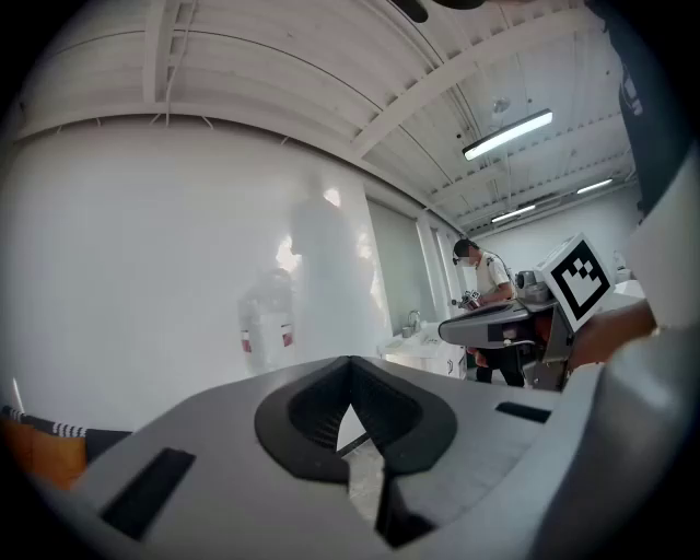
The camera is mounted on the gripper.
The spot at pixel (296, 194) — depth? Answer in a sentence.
In this image, the depth of the spot at pixel (296, 194) is roughly 1.23 m.
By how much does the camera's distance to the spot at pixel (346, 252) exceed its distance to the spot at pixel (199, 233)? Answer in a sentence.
Relative to the spot at pixel (199, 233), the spot at pixel (346, 252) is further back by 0.67 m.
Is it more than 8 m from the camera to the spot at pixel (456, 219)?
Nope
